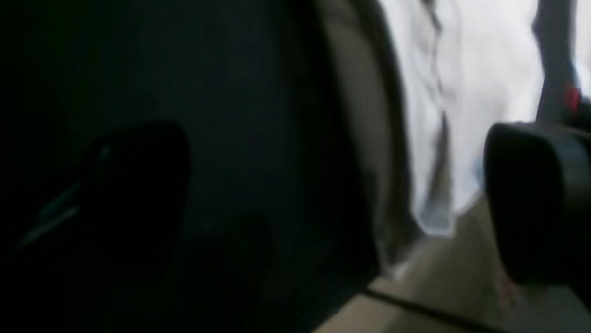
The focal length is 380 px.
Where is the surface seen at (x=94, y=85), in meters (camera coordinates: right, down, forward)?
(-0.059, -0.024, 0.121)

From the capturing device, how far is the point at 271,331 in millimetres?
165

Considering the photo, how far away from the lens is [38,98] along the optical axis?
114mm

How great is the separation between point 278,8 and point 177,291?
0.374 feet

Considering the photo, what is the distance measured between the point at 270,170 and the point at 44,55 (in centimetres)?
8.1

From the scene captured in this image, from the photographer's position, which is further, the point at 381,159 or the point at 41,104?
the point at 381,159

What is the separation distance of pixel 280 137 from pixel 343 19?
0.06 metres

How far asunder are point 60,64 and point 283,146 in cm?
7.9

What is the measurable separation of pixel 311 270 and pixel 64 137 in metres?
0.11

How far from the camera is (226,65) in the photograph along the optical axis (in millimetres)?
145

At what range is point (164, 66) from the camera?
132 millimetres

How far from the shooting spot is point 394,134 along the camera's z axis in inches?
7.00

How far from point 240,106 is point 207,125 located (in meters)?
0.01

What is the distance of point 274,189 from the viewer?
16.1 cm

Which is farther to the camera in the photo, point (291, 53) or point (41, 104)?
point (291, 53)

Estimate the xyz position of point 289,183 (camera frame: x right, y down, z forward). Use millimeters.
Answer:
(-2, 7, 165)

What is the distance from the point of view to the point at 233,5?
0.14 m

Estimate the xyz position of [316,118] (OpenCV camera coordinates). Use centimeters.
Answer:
(1.0, -2.2, 17.2)

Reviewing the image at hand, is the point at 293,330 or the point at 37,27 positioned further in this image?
the point at 293,330

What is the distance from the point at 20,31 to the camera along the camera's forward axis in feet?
0.36

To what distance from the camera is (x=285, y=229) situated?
16.6cm
